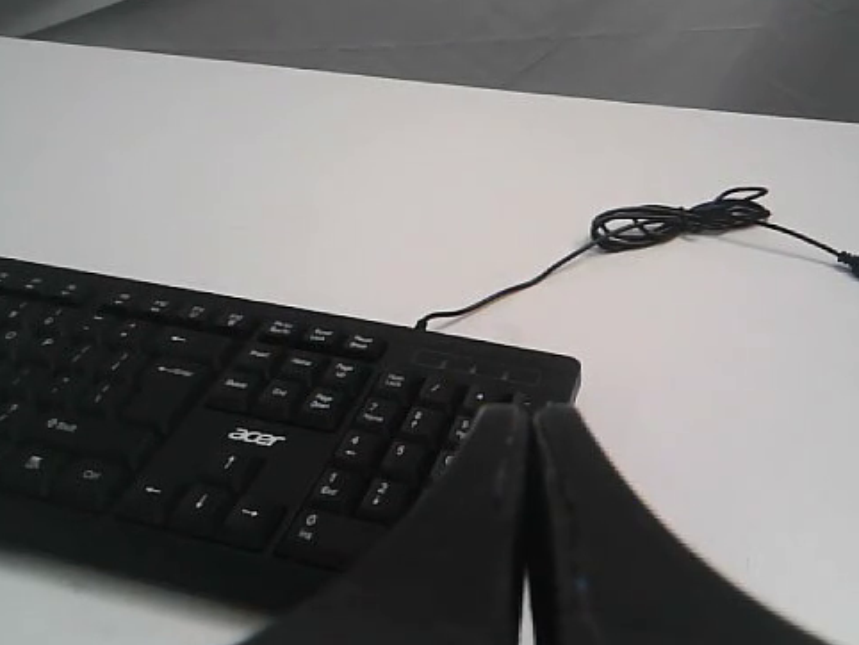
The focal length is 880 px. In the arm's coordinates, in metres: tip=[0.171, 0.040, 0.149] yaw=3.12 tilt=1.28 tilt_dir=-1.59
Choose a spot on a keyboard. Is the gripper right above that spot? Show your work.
Keyboard: at (214, 412)
Where the gripper would land: below the image
Gap right in the image ~ -0.122 m
Gap up in the image ~ 0.177 m
Image right, in the arm's axes = (cos(yaw), sin(yaw)) = (cos(3.12), sin(3.12)) = (-1.000, 0.022)
Image up, in the arm's axes = (-sin(yaw), cos(yaw)) = (-0.022, -1.000)
Move = gap right * image right + gap up * image up = -0.122 * (-1.000, 0.022) + 0.177 * (-0.022, -1.000) = (0.118, -0.180) m
Goal = tip + move = (0.171, 0.040) + (0.118, -0.180) = (0.289, -0.140) m
Distance to move = sqrt(0.118**2 + (-0.180)**2) = 0.215 m
Lined up (within 0.02 m)? 0.215 >= 0.02, so no
